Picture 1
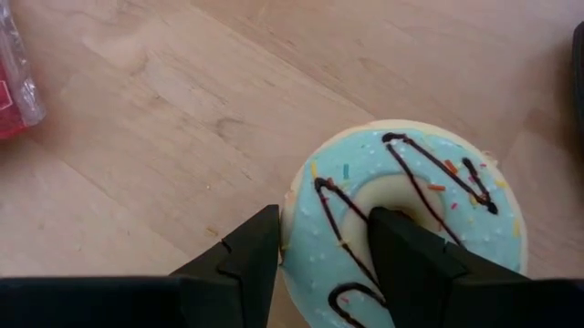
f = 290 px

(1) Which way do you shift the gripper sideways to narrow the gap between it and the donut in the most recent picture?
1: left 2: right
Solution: 2
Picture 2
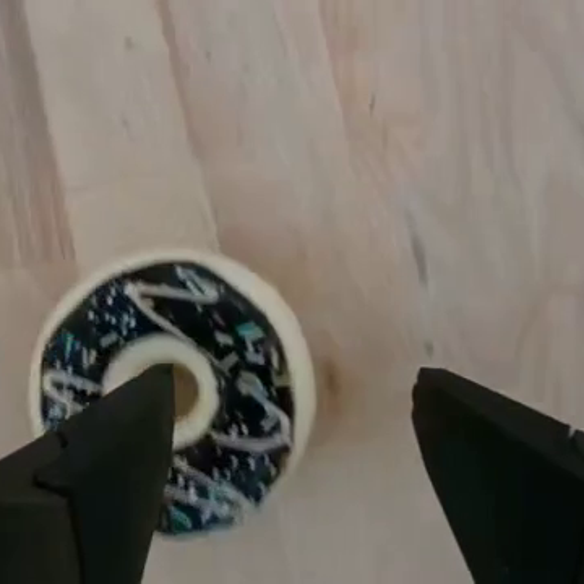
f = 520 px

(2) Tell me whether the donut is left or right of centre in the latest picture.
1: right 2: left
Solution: 2
